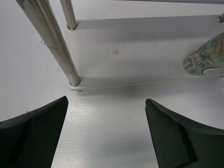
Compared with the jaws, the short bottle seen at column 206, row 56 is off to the right.
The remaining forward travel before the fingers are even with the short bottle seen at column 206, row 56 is 0.149 m.
